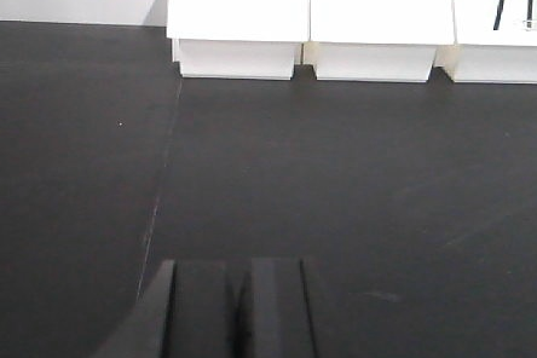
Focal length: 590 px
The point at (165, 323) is 17.3 cm above the table.
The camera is 24.1 cm above the table.
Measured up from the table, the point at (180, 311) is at 17.2 cm.
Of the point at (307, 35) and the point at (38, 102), the point at (307, 35) is higher.
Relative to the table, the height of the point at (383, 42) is 5.0 cm.
